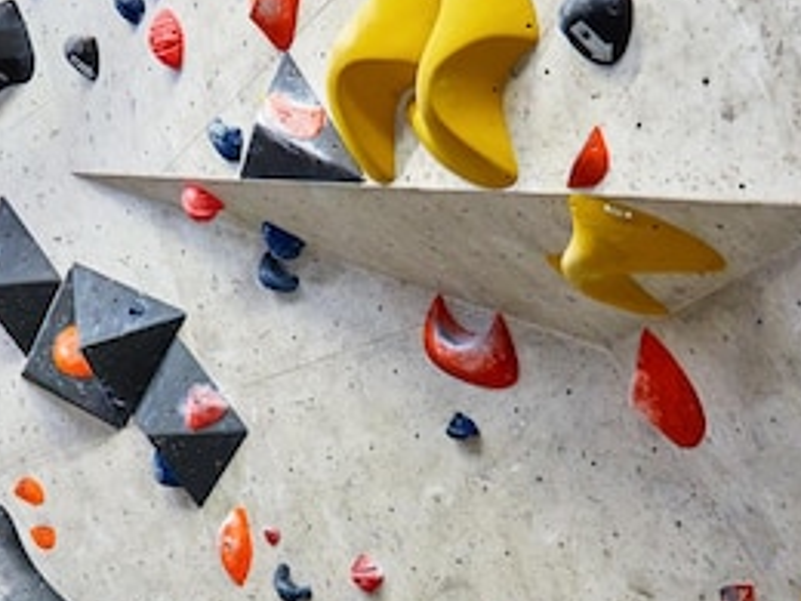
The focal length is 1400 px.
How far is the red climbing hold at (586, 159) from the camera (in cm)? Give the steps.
Endpoints: (602, 129), (569, 189)
Real size: about 9.5 cm
Size in the image = sqrt((602 - 569)^2 + (189 - 129)^2) = 68 px
Distance from the camera = focal length * real size / size in the image = 1400 * 9.5 / 68 = 195.6 cm
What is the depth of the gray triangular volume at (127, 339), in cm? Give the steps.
Endpoints: (69, 275), (182, 327)
Real size: about 29.1 cm
Size in the image = sqrt((182 - 69)^2 + (327 - 275)^2) = 124 px
Distance from the camera = focal length * real size / size in the image = 1400 * 29.1 / 124 = 328.5 cm
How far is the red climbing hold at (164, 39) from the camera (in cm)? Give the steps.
Endpoints: (170, 9), (170, 69)
Real size: about 12.5 cm
Size in the image = 69 - 9 = 60 px
Distance from the camera = focal length * real size / size in the image = 1400 * 12.5 / 60 = 291.7 cm
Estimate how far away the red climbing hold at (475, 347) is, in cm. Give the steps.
Endpoints: (422, 332), (519, 363)
Real size: about 18.7 cm
Size in the image = sqrt((519 - 422)^2 + (363 - 332)^2) = 102 px
Distance from the camera = focal length * real size / size in the image = 1400 * 18.7 / 102 = 256.7 cm
